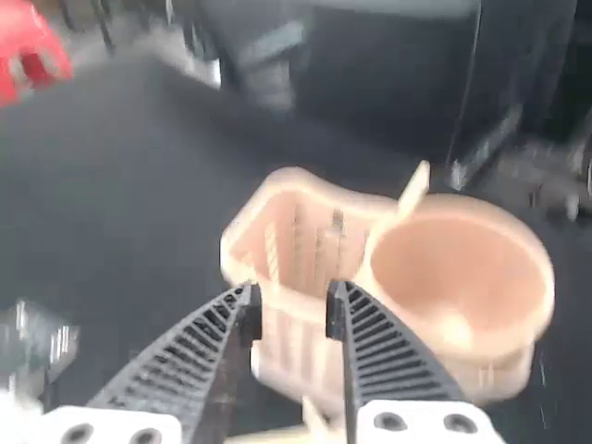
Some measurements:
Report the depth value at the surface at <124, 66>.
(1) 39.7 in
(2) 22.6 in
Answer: 2
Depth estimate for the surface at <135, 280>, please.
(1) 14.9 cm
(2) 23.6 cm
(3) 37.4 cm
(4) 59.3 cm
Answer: 3
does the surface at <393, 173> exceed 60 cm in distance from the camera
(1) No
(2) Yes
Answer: 1
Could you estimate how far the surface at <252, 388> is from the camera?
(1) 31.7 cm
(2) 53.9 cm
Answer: 1
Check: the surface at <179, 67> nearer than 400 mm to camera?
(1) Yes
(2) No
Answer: 2
